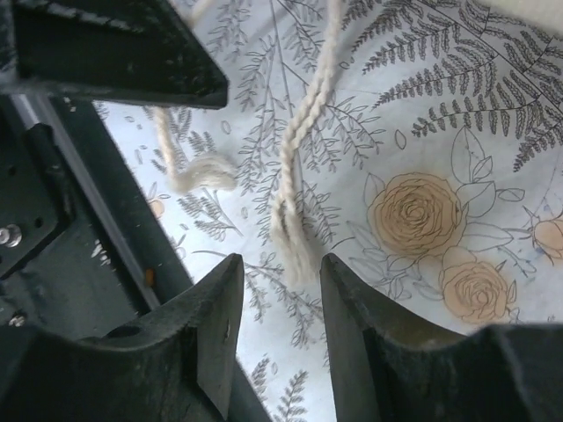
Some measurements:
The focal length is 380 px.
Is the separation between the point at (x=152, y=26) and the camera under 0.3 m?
yep

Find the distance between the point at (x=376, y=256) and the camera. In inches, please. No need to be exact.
7 in

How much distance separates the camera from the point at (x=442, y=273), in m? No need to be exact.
0.17 m

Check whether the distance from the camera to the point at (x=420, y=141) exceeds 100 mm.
yep

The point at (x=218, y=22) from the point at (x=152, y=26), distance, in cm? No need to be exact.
8 cm

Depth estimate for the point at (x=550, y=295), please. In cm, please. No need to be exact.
15 cm

